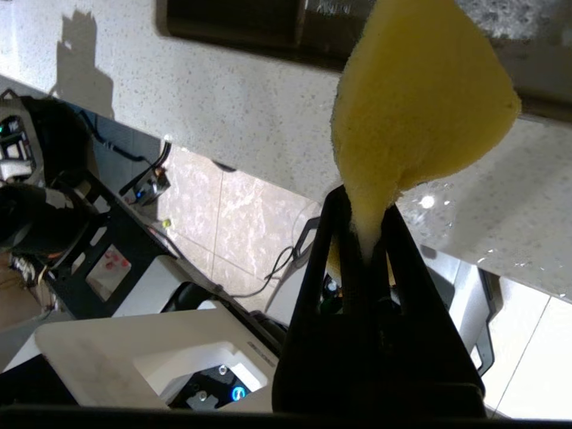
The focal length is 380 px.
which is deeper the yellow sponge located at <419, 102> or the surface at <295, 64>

I'd go with the surface at <295, 64>.

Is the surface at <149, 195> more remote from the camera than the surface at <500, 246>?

yes

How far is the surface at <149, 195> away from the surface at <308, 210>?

863 millimeters

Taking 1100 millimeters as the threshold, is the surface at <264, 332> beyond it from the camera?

no

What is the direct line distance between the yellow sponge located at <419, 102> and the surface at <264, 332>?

Somewhere around 436 millimeters.

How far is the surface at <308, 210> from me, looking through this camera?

About 1423 millimeters from the camera.

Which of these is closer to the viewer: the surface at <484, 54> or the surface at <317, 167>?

The nearer one is the surface at <484, 54>.

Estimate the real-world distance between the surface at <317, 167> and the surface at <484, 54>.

207 millimeters

